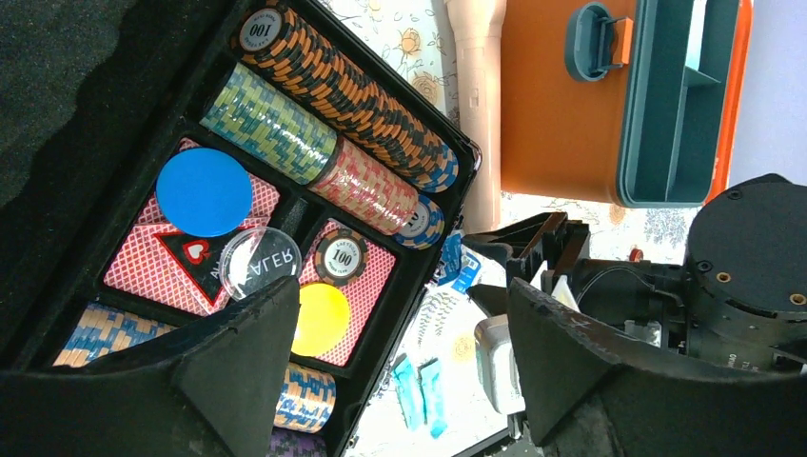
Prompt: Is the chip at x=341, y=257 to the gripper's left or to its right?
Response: left

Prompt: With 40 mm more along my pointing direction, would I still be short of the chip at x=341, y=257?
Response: yes

